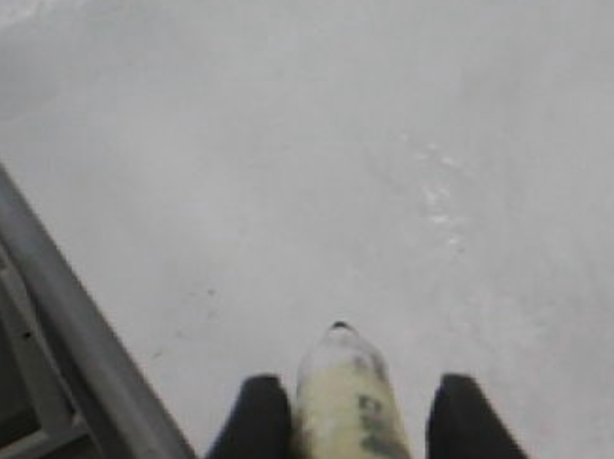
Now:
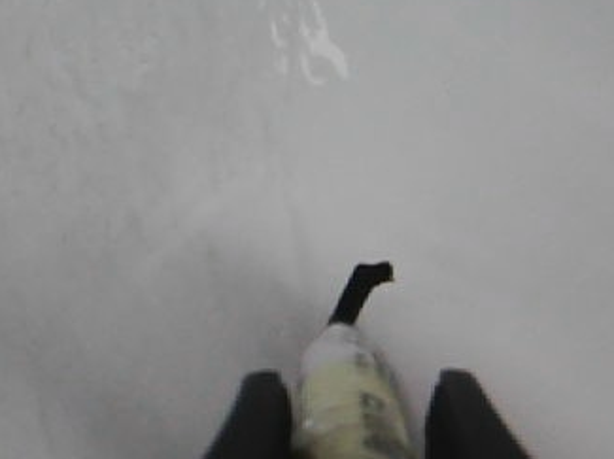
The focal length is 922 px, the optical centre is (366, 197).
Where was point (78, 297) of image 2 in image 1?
out of view
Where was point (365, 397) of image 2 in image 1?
moved
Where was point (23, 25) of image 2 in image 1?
[426, 277]
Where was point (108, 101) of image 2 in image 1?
[496, 351]
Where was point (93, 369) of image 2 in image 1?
out of view
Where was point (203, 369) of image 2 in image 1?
out of view
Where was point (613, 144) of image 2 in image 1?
out of view
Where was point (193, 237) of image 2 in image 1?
out of view
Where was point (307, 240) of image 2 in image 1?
out of view
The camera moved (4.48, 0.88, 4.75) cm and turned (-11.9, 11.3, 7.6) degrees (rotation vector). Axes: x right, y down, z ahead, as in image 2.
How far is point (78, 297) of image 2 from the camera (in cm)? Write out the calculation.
Match in image 1: out of view, so can't triangulate
Depth by eye: about 21.3 cm
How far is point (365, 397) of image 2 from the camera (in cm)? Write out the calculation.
Match in image 1: it moved, so can't triangulate
Depth by eye: about 12.1 cm
